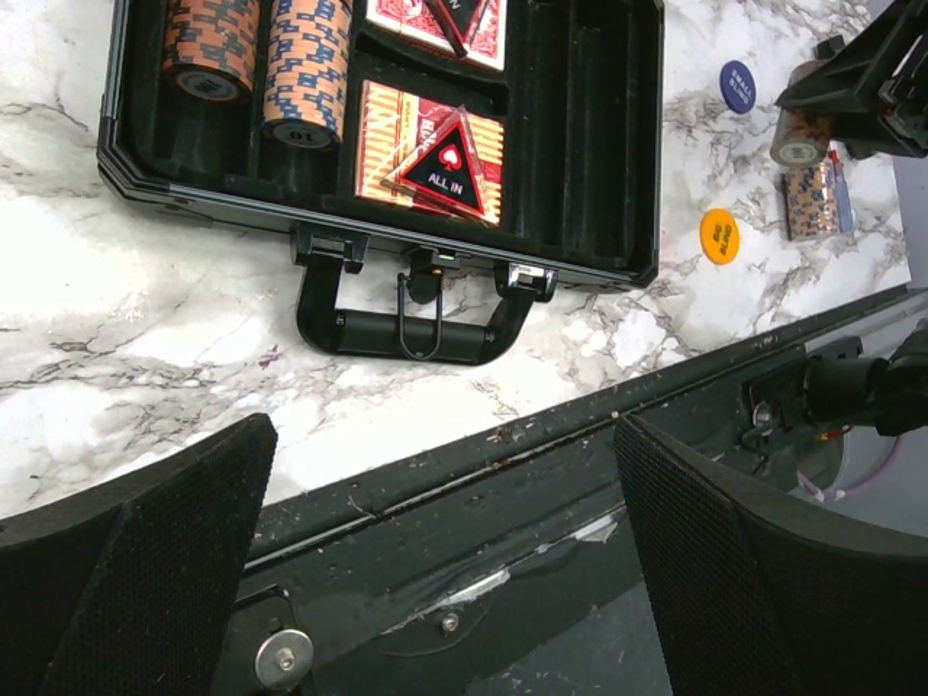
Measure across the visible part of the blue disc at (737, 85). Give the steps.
Physical size ≈ 4.8 cm
Edges: (737, 61), (737, 112)
Size in pixels = 112 − 61 = 51 px
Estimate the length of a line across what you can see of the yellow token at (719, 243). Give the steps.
Physical size ≈ 4.9 cm
Edges: (719, 209), (719, 264)
Size in pixels = 264 − 209 = 55 px
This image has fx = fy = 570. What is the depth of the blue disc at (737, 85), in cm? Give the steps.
Distance = focal length × physical size / size in pixels = 570 × 4.8 / 51 = 53.6 cm
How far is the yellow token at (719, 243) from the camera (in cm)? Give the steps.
Distance = focal length × physical size / size in pixels = 570 × 4.9 / 55 = 50.8 cm
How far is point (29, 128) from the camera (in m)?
0.26
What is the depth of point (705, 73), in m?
0.49
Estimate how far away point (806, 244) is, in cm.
56.5
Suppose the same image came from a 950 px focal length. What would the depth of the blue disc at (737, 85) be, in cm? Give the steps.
Distance = focal length × physical size / size in pixels = 950 × 4.8 / 51 = 89.4 cm
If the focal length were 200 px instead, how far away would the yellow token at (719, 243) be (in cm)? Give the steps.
Distance = focal length × physical size / size in pixels = 200 × 4.9 / 55 = 17.8 cm
